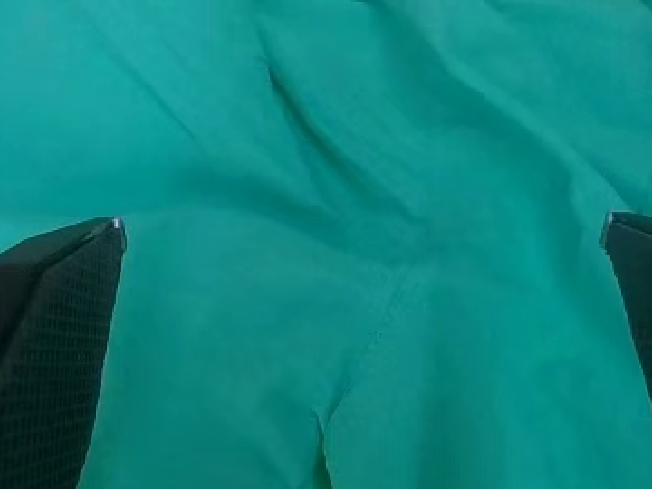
Please compare point (151, 47) and point (363, 321) and say which is nearer to the camera.

point (363, 321)

Give me the depth of point (183, 232). I need it in inches. Roughly is fine.

approx. 8 inches

Depth check: which is nearer the camera, point (531, 372) or point (482, 89)?

point (531, 372)

What's the depth to point (482, 241) (inches)? Roughly is fine.

approx. 8 inches

Find the real distance, not the image one, between point (151, 47) and point (531, 372). I need it in inches. Roughly is fine.

approx. 6 inches

From the camera, how far is point (433, 274) (inches)? Roughly is fine.

approx. 8 inches

How far is point (482, 241) located from point (482, 89) (inches)? Roughly is fine.

approx. 2 inches

Give the 3D distance separating point (433, 274) and point (363, 321). I need it in inches. Roughly is fine.

approx. 1 inch

